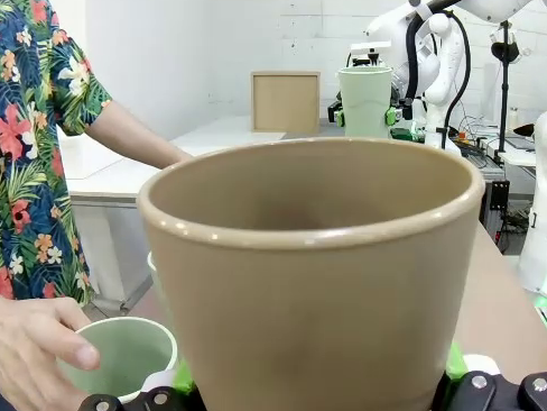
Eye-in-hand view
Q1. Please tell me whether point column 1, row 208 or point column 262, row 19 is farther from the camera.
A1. Point column 262, row 19

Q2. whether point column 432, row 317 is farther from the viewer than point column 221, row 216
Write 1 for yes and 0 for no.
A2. 0

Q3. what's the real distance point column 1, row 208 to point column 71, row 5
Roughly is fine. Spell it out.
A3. One hundred fifty-five centimetres

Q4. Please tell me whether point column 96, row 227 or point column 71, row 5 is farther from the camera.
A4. Point column 96, row 227

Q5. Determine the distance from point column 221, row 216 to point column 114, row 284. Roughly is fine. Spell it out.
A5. Two hundred twenty-eight centimetres

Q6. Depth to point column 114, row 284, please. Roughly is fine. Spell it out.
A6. Two hundred seventeen centimetres

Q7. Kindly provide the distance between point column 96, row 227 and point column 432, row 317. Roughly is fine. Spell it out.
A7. Two hundred twenty centimetres

